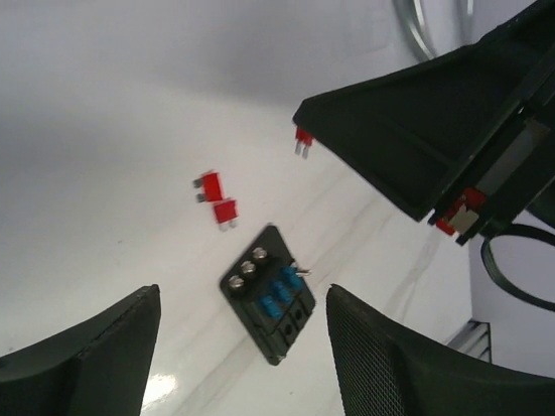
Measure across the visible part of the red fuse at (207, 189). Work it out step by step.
Physical size ≈ 1.9 cm
Opposite edges: (205, 173), (210, 202)
Size in pixels = sqrt((210 - 205)^2 + (202 - 173)^2) = 29 px
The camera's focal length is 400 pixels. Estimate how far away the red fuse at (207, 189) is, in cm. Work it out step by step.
Distance from the camera = focal length * physical size / size in pixels = 400 * 1.9 / 29 = 26.2 cm
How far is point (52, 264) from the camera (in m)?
0.193
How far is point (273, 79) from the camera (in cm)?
31.0
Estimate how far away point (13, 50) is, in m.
0.183
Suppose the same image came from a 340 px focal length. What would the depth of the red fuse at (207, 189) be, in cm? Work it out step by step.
Distance from the camera = focal length * physical size / size in pixels = 340 * 1.9 / 29 = 22.3 cm
